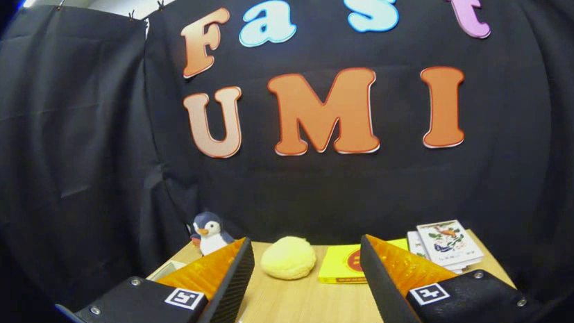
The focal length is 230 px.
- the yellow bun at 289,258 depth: 0.602 m
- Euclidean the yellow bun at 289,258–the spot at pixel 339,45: 0.781 m
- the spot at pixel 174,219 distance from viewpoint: 1.094 m
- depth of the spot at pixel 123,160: 0.903 m
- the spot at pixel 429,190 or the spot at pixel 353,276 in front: The spot at pixel 353,276
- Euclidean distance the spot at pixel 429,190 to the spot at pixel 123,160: 1.308 m
